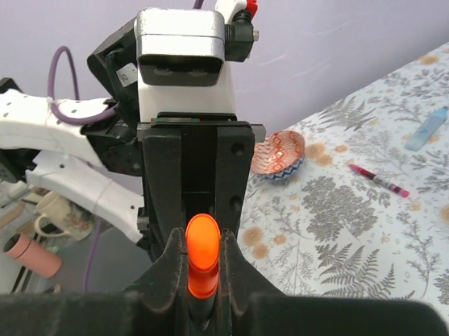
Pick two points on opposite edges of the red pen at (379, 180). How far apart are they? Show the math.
Actual span ≈ 11.2 cm
Opposite edges: (349, 165), (408, 195)
Span in pixels = sqrt((408 - 349)^2 + (195 - 165)^2) = 66 px
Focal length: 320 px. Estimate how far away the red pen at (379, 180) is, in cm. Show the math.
Distance = focal length * actual span / span in pixels = 320 * 11.2 / 66 = 54.3 cm
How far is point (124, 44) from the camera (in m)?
0.218
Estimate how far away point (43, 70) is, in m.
0.634
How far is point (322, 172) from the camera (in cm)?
58.9
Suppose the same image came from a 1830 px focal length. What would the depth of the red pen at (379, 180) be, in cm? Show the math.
Distance = focal length * actual span / span in pixels = 1830 * 11.2 / 66 = 310.5 cm
